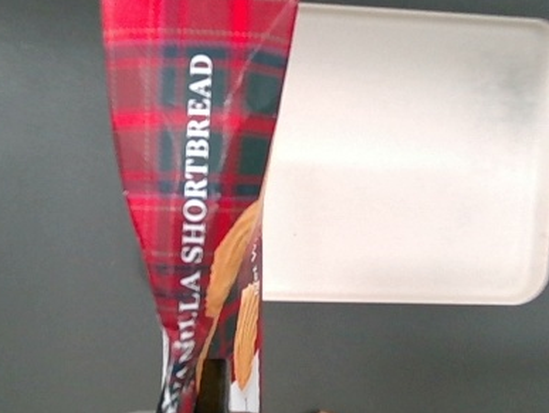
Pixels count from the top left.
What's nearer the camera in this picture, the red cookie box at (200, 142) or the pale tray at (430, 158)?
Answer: red cookie box
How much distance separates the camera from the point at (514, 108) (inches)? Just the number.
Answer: 20.9
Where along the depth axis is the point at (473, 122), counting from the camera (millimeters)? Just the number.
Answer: 527
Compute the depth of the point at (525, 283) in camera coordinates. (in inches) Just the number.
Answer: 21.6
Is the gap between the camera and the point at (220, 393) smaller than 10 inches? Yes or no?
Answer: Yes.
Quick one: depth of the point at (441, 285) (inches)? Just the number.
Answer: 21.1
